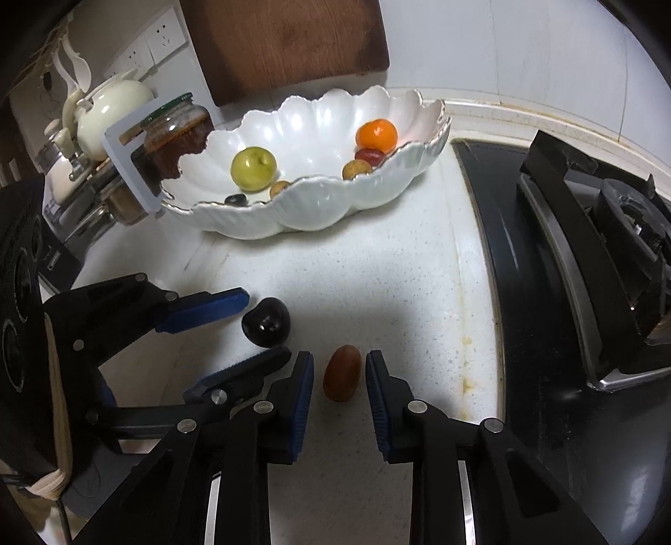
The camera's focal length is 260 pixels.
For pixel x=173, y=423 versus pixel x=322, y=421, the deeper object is pixel x=322, y=421.
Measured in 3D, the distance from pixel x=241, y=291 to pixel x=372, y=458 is 5 inches.
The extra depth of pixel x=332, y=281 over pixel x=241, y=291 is 1 inch.
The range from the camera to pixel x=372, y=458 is 4 inches.
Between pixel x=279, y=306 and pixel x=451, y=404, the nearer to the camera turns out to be pixel x=451, y=404.
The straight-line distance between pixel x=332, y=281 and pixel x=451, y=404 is 4 inches.
